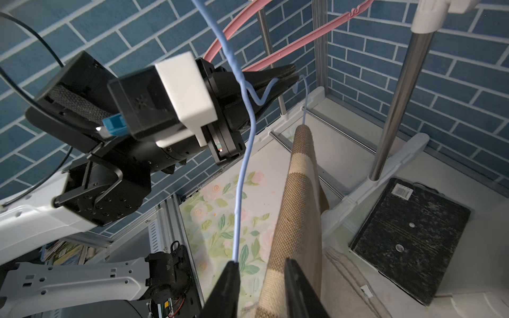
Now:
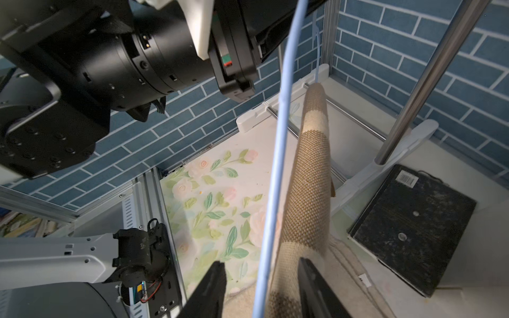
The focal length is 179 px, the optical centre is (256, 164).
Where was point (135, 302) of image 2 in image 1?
[163, 317]
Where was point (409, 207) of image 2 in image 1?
[405, 219]
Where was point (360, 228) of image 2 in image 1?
[359, 242]
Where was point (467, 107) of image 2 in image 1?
[454, 121]
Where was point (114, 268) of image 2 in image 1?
[146, 287]
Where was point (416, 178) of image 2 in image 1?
[411, 190]
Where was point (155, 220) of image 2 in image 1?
[177, 242]
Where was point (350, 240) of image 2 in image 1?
[351, 253]
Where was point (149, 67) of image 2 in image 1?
[172, 150]
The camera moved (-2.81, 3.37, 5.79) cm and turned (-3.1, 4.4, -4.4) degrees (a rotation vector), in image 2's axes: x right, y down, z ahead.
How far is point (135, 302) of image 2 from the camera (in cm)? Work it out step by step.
Match in image 1: (163, 317)
Lens distortion: small, but non-square pixels can throw off triangulation
Depth by eye ≈ 42.1 cm
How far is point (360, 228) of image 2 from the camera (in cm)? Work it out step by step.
Match in image 1: (359, 242)
Lens distortion: small, but non-square pixels can throw off triangulation
Depth by eye ≈ 38.4 cm
